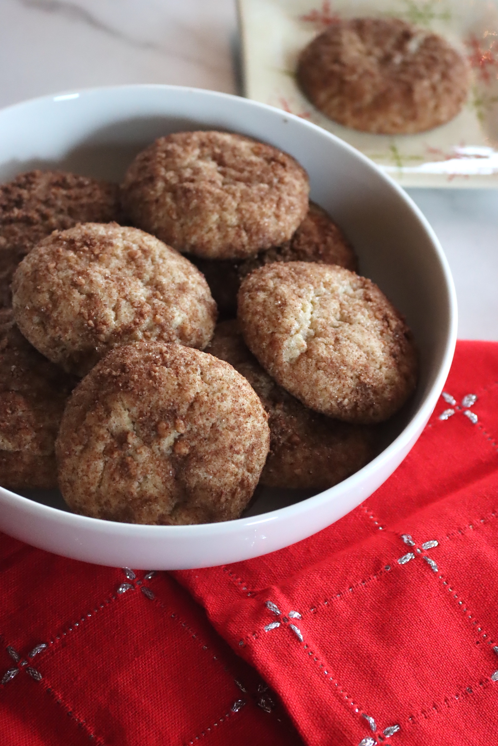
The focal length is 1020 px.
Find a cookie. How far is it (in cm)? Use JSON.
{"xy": [162, 438], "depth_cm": 32.9}
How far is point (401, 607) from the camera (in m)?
0.356
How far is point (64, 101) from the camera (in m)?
0.429
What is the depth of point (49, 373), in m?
0.370
